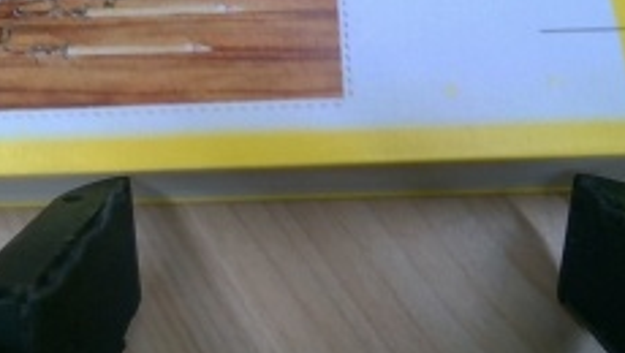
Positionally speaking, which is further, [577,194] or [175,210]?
[175,210]

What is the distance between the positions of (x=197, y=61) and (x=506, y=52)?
5.7cm

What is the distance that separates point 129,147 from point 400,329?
5.7 centimetres

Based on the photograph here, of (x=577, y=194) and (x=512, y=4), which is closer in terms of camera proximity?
(x=577, y=194)

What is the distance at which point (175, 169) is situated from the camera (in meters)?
0.10

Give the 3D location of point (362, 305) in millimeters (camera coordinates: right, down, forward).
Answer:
(9, 23, 104)

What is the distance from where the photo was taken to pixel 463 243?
0.11 m

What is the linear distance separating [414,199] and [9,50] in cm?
8.1

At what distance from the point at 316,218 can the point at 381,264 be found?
0.57 inches

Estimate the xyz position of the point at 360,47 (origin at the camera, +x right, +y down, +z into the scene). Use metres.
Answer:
(0.009, -0.024, 0.109)

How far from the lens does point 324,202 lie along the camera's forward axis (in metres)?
0.11

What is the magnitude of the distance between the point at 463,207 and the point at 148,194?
58 mm

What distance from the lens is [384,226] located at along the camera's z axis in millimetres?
109

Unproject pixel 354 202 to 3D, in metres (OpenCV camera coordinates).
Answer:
(0.008, 0.005, 0.110)

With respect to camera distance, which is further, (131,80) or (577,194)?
(131,80)

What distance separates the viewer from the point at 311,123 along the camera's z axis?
0.341ft

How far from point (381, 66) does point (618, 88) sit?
0.138ft

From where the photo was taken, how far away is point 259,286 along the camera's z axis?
0.10 meters

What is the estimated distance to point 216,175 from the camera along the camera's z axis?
0.340 ft

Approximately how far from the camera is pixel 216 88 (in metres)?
0.11

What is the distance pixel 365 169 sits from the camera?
0.10 m
